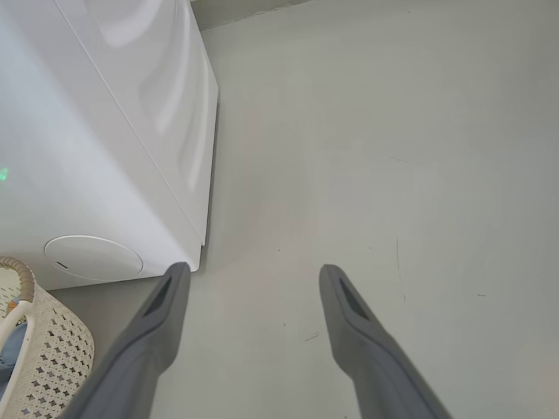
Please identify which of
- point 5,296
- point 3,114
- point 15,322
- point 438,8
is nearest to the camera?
point 3,114

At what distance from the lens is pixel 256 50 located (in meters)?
0.716

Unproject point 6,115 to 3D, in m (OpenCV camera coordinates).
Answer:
(-0.183, -0.064, 0.197)

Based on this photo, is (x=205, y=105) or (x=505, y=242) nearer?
(x=505, y=242)

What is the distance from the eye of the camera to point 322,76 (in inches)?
24.06

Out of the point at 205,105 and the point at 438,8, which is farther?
the point at 438,8

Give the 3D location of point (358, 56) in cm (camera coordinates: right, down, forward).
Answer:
(14.5, -28.7, 63.1)

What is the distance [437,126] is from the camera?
0.478 m

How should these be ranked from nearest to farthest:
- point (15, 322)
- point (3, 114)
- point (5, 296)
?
point (3, 114)
point (15, 322)
point (5, 296)

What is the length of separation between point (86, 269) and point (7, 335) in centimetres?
13.0

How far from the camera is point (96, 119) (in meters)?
0.222

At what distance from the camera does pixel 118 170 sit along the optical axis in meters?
0.245

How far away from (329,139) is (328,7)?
453 millimetres

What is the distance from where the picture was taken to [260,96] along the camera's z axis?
1.993 ft

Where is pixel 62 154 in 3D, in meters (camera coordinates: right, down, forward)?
(-0.162, -0.042, 0.226)

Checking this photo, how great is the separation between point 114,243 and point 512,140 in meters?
0.493

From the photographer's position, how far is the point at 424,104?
510 millimetres

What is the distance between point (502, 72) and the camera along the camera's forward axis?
521 millimetres

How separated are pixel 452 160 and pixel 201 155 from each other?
328mm

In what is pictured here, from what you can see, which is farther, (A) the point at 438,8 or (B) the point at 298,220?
(A) the point at 438,8

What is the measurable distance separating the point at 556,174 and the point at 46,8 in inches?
20.07

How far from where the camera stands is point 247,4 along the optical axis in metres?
0.775

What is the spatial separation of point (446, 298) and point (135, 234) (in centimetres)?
31.3
